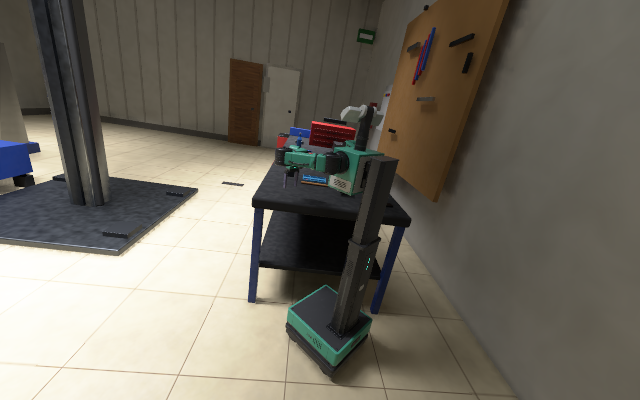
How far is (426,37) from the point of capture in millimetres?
3144

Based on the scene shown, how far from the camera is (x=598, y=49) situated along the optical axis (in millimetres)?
1394

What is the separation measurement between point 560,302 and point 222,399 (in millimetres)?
1945

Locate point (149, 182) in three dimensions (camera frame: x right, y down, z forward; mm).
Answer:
(-2496, -256, 3633)

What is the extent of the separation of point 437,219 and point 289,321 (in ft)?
6.350

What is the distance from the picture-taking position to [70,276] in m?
1.903

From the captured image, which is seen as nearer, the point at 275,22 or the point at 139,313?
the point at 139,313

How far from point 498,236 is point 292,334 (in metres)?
1.682

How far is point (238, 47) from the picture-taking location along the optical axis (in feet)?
22.517

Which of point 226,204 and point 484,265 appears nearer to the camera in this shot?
point 484,265

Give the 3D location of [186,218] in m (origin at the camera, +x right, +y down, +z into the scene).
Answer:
(-1.607, 0.223, 2.987)

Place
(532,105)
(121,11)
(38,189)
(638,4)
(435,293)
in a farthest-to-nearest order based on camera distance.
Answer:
(121,11) → (38,189) → (435,293) → (532,105) → (638,4)

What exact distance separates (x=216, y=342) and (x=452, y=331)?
1794mm

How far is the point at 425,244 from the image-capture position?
290.1 centimetres

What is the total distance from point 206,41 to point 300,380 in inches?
320.67

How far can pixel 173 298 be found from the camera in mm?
1867

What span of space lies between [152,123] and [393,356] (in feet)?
28.580

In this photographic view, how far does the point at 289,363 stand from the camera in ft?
5.086

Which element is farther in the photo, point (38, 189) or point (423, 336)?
point (38, 189)

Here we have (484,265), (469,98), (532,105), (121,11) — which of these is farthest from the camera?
(121,11)

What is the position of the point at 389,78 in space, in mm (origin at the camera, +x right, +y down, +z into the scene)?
(1434, -2507, 5119)

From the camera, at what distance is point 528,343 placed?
155.9 cm

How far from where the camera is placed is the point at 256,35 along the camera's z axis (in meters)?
6.777
